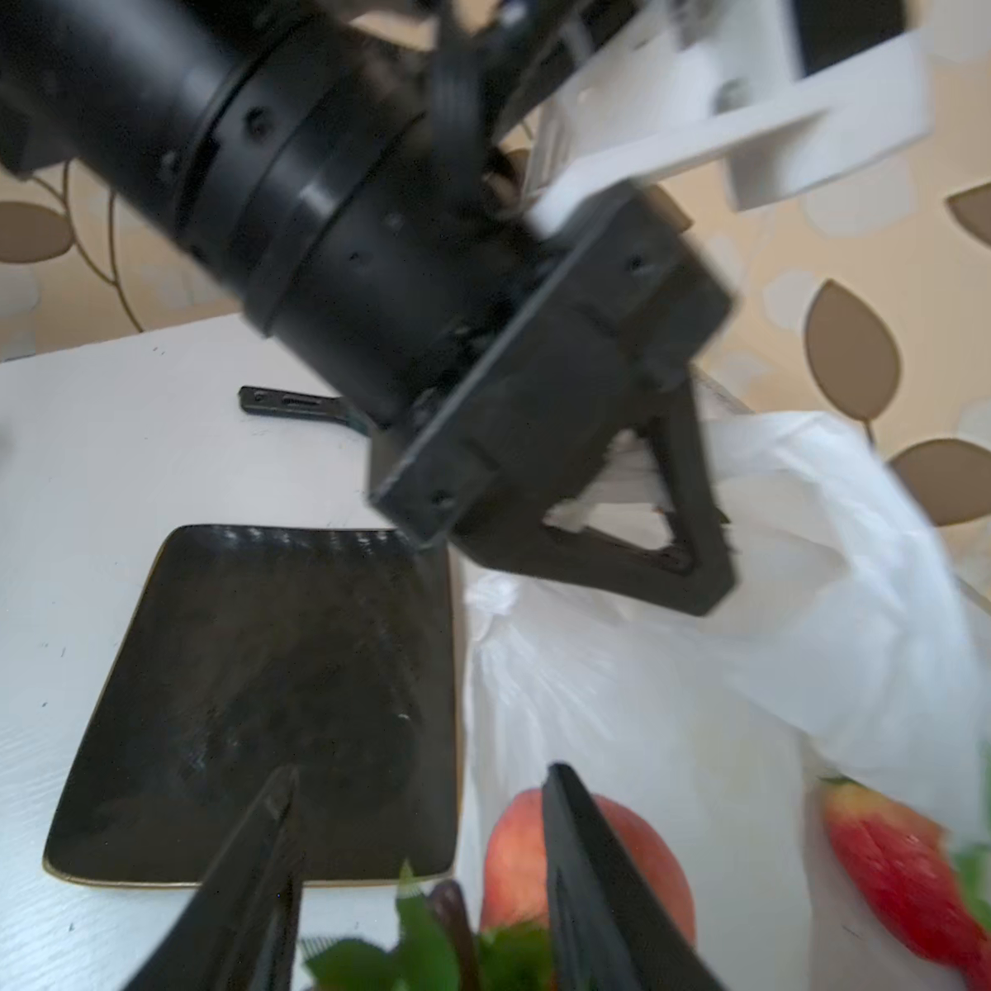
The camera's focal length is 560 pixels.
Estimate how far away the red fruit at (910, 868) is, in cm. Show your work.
True size ~ 4.2 cm
Edges: (865, 898), (940, 849)
Apparent size = sqrt((940 - 865)**2 + (898 - 849)**2) = 90 px
Depth = focal length * true size / apparent size = 560 * 4.2 / 90 = 26.1 cm
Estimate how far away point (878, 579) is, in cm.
13.2
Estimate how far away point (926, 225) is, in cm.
40.8
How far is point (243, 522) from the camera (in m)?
0.427
